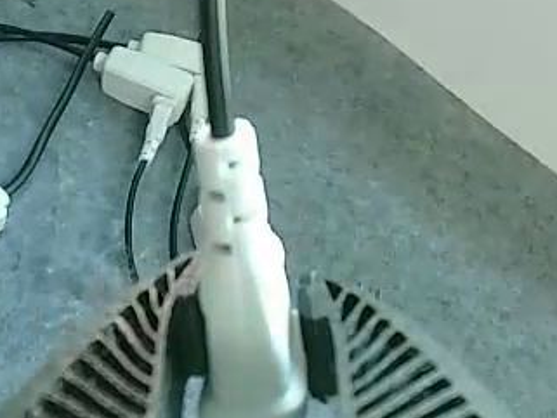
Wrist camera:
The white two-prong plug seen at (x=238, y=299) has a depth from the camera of 11.1 centimetres.
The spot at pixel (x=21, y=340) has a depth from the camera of 38.0 centimetres.
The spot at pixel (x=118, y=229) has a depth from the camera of 42.5 centimetres.
